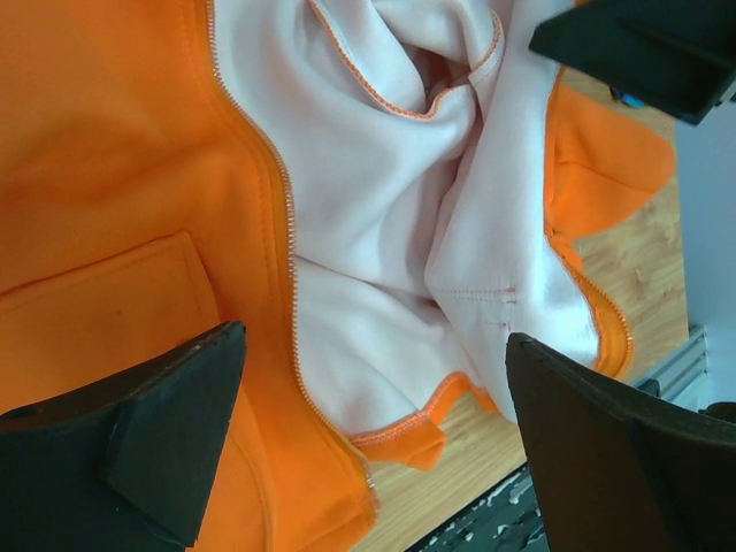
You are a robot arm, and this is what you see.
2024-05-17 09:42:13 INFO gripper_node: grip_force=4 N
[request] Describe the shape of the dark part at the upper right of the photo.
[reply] It is a flat, angular wedge that tapers to a point on its left.
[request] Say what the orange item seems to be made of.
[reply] Soft fabric, possibly fleece
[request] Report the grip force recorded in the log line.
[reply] The recorded grip force is 4 N.
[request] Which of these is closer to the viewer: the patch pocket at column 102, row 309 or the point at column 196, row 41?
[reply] the patch pocket at column 102, row 309
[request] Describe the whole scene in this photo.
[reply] An orange garment with a pale, whitish lining lies open and crumpled on a light wood-grain surface. Zipper teeth run along its front edges, and a pocket is visible on the left side. Dark gripper fingers reach in from the lower corners, and another dark pointed part shows at the upper right.
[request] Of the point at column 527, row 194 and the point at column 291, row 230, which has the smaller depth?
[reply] the point at column 291, row 230
